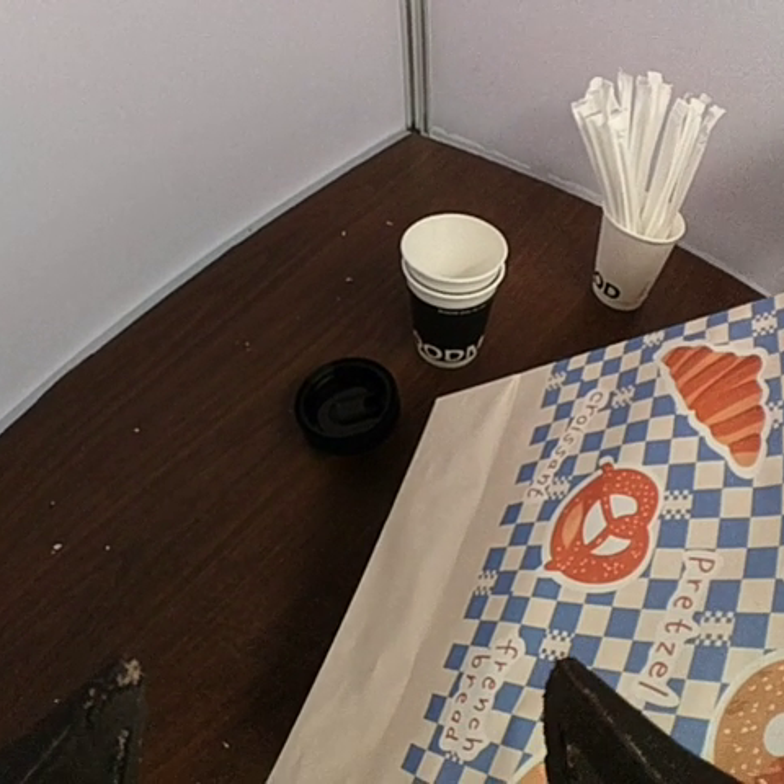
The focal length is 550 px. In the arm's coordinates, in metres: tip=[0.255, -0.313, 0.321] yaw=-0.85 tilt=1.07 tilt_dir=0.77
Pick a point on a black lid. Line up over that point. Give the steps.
Black lid: at (348, 407)
Going straight down, the gripper lands at: (382, 745)
Offset right in the picture ≈ -0.022 m
Offset up in the picture ≈ 0.279 m
Picture right, in the arm's axes = (cos(yaw), sin(yaw)) = (cos(-0.85), sin(-0.85)) = (0.660, -0.751)
Picture up, in the arm's axes = (-sin(yaw), cos(yaw)) = (0.751, 0.660)
Move = offset right · picture right + offset up · picture up = -0.022 · (0.660, -0.751) + 0.279 · (0.751, 0.660) = (0.195, 0.201) m
Target = tip + move = (0.255, -0.313) + (0.195, 0.201) = (0.450, -0.112) m
Length of the move = √(0.195² + 0.201²) = 0.280 m
Lined up already (within 0.02 m)? 0.280 ≥ 0.02, so no
